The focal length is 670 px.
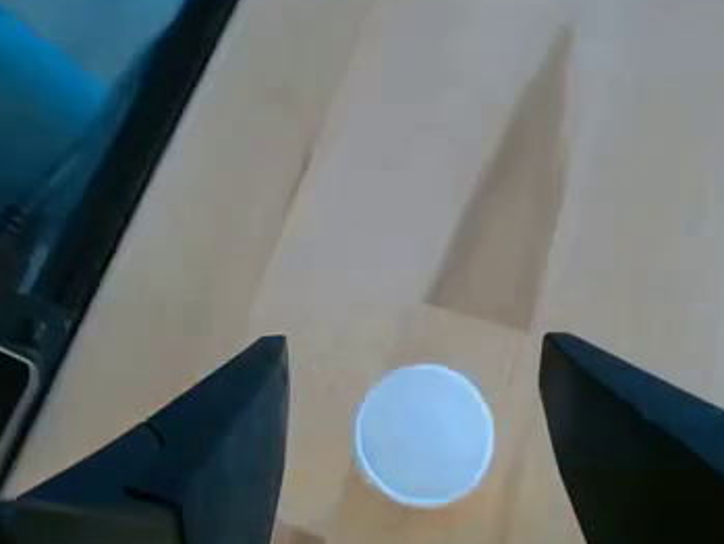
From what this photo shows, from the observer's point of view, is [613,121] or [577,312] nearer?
[577,312]

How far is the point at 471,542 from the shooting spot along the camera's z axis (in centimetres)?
17.4

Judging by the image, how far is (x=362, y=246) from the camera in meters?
0.208

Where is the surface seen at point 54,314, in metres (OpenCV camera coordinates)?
(-0.094, 0.013, 0.206)

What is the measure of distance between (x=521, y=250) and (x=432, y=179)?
36mm

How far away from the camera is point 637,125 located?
0.700ft

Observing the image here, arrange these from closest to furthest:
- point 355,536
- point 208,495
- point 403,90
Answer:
point 208,495
point 355,536
point 403,90

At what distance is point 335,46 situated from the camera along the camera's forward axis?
0.239 m

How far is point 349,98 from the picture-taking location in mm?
230

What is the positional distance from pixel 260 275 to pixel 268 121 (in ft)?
0.186

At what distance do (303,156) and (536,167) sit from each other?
0.247ft

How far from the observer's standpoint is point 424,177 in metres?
0.215

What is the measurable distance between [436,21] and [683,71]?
8.5 centimetres

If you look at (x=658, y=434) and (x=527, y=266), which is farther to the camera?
(x=527, y=266)

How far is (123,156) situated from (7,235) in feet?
0.181

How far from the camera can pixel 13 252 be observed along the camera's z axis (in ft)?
0.617

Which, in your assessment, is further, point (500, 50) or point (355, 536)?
point (500, 50)

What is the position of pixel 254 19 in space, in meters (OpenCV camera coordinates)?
(-0.040, -0.095, 0.248)

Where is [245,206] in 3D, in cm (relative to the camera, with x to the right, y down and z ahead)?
(-3.8, -2.1, 21.8)

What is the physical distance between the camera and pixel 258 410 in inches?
3.24

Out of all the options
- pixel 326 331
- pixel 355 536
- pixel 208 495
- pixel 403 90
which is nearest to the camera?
pixel 208 495

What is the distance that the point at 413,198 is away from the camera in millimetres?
212

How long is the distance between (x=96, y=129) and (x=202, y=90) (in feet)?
0.131
